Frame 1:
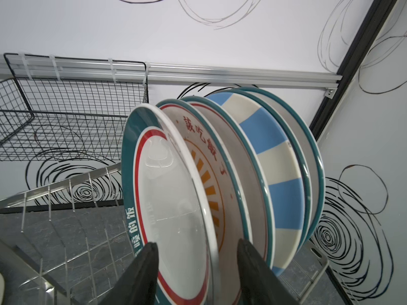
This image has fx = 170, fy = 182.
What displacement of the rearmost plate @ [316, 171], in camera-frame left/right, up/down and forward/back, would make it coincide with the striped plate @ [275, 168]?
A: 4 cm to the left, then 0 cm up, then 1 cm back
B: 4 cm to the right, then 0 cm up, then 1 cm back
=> A
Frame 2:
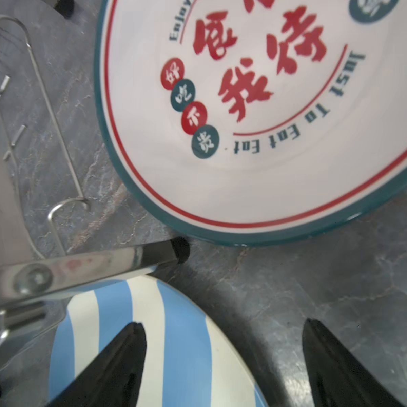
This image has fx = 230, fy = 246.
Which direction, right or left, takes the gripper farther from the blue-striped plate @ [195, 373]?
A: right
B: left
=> A
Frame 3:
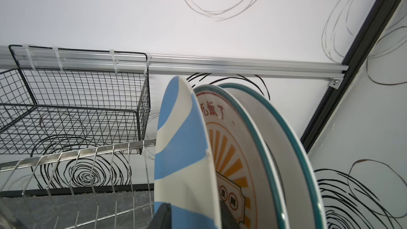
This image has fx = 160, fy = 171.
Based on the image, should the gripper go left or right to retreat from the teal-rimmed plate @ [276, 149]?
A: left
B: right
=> A
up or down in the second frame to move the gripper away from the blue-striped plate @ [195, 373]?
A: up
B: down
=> A
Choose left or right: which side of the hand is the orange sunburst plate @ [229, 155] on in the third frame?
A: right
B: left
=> A
